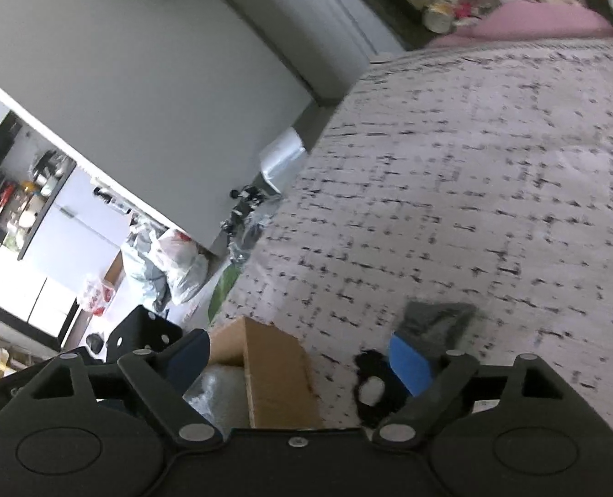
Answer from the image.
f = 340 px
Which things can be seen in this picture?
A black gripper, a patterned bedspread, a cardboard box, plastic bags, a dark grey item, a black-and-white item, a grey wall and some pink fabric are in view.

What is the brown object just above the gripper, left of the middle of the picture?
It is an open cardboard box with clear plastic inside.

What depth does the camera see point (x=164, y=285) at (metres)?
Roughly 1.59 m.

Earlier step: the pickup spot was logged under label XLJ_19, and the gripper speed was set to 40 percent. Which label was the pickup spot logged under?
XLJ_19

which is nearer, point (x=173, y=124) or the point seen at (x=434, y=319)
The point seen at (x=434, y=319).

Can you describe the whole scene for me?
A black gripper reaches over a bed covered with a pale spread patterned in dark broken lines, with a cardboard box and a few dark items near its fingers. To the left, beyond a grey wall, there are plastic bags on the floor and a white cabinet with clutter above it. Some pink fabric lies at the top right.

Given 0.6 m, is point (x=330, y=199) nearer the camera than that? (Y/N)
Y.

